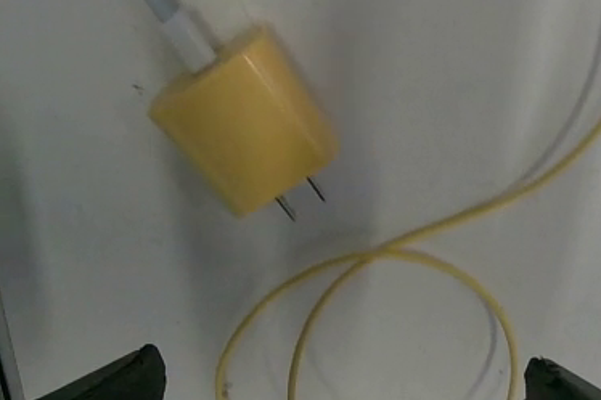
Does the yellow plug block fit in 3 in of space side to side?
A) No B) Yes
B)
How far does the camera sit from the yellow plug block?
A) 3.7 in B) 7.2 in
B)
